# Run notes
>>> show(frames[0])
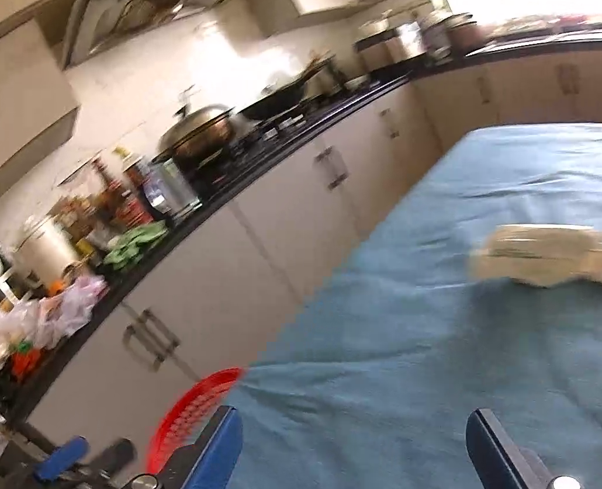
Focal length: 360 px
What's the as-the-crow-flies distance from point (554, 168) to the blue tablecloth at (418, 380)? About 34.2 cm.
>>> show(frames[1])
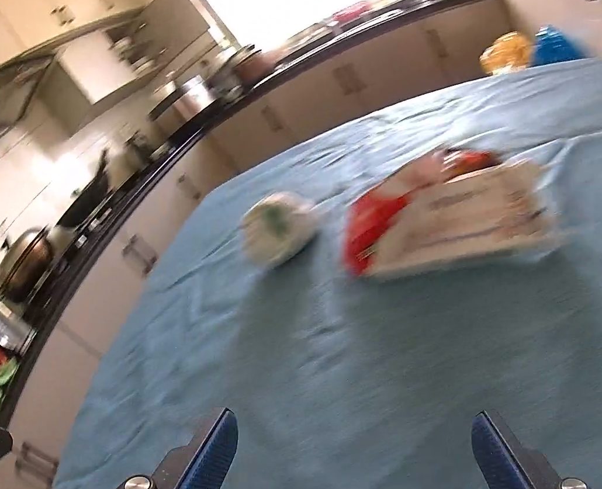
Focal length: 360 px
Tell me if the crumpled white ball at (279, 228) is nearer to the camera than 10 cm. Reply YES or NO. NO.
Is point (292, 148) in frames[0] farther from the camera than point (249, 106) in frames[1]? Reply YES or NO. NO.
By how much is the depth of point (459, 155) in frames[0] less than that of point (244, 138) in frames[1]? 114.6 cm.
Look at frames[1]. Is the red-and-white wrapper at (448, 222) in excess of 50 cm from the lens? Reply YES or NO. NO.
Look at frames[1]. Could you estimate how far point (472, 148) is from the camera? About 29.5 cm.
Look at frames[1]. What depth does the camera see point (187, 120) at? About 164.1 cm.
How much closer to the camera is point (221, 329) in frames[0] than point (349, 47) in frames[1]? 34.1 cm.
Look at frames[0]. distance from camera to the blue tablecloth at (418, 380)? About 22.3 cm.
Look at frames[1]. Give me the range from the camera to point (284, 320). About 25.9 cm.
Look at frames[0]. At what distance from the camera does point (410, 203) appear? About 45.4 cm.
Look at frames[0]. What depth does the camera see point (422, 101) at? About 158.6 cm.
